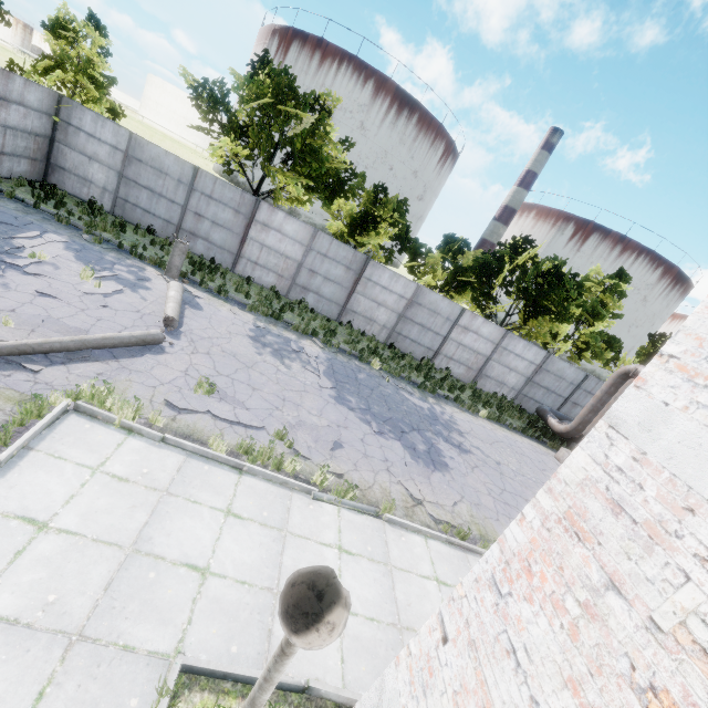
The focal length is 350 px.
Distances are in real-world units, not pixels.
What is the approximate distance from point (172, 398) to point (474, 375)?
16967mm

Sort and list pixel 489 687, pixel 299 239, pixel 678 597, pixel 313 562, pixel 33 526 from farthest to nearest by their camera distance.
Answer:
pixel 299 239 → pixel 313 562 → pixel 33 526 → pixel 489 687 → pixel 678 597

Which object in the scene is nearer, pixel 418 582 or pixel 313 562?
pixel 313 562

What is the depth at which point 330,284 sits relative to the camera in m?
18.1

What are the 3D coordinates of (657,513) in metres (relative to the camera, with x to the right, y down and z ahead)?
(1.80, 0.95, 2.10)

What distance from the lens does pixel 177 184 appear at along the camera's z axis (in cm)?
1598

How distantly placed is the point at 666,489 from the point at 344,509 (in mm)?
5737

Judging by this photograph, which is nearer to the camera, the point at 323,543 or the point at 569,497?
the point at 569,497

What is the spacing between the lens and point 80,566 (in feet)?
13.5

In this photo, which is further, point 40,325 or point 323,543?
point 40,325

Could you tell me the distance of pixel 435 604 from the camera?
6.03 metres

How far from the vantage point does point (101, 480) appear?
202 inches

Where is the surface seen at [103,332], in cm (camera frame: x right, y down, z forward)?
(-584, -50, 825)

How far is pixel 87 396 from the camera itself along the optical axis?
6.25m

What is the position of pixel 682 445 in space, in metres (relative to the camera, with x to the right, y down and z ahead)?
(1.98, 0.55, 2.13)

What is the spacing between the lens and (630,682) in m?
1.90

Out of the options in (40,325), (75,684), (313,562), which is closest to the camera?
(75,684)

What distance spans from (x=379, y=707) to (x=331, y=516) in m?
3.21

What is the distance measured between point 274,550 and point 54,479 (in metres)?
3.22

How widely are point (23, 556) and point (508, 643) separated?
4999mm

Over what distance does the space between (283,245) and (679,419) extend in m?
17.0

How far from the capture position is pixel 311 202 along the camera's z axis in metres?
18.6

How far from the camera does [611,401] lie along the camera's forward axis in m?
16.1
